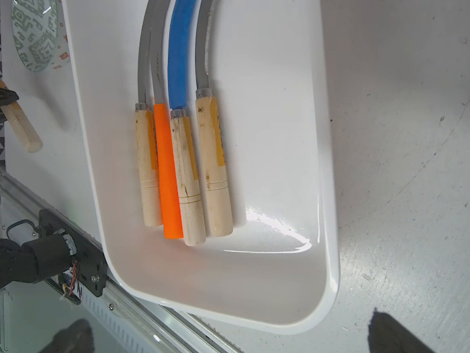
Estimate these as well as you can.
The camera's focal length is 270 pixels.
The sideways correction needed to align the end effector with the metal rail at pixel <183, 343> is 0.033 m to the left.
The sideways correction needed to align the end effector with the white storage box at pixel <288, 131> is 0.064 m to the right.
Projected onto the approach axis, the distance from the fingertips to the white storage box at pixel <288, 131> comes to 0.161 m.
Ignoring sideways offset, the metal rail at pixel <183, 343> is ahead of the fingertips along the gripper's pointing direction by 0.153 m.
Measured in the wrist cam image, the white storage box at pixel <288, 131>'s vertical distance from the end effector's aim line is 0.014 m up.
